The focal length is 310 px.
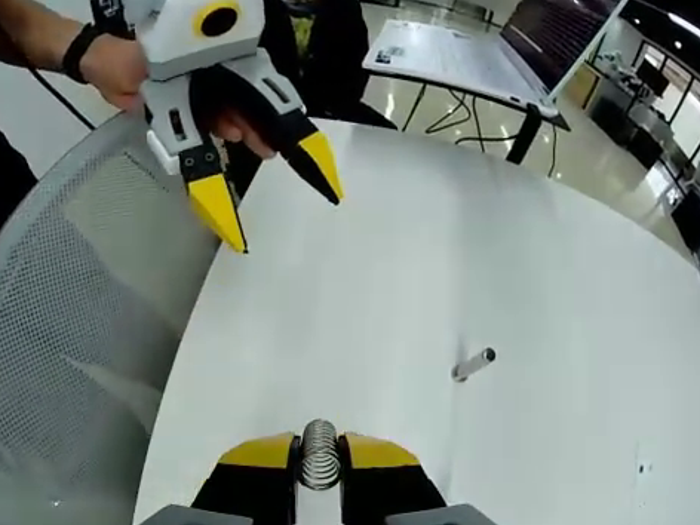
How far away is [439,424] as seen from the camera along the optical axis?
239 millimetres

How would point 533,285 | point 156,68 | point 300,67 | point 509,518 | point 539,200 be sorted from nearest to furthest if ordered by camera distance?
point 156,68
point 509,518
point 533,285
point 539,200
point 300,67

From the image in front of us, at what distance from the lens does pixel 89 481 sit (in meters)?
0.160

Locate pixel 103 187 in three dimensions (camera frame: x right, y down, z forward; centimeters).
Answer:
(-21.6, -7.6, 21.2)

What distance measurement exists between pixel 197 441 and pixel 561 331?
1.310 feet

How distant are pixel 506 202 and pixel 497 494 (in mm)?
375

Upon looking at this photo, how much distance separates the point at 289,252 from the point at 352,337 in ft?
0.363

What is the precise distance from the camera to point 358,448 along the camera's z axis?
92 millimetres

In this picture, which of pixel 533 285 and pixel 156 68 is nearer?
pixel 156 68

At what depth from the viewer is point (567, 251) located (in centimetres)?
38.6

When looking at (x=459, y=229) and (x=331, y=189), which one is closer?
(x=331, y=189)

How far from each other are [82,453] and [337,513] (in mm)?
238

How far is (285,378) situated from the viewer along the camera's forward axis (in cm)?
24.8

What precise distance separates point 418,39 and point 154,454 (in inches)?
26.01

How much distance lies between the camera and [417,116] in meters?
1.762

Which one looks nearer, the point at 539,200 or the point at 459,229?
the point at 459,229

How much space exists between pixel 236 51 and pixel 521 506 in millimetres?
435

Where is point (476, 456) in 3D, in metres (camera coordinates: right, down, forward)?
(0.119, 0.166, 0.224)

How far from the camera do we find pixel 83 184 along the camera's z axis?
0.629 ft

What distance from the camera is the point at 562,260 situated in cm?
37.4

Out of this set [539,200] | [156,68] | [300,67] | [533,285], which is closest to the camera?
[156,68]

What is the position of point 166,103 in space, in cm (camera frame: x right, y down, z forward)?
(-10.5, -10.0, 14.8)

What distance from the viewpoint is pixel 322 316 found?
0.286 meters
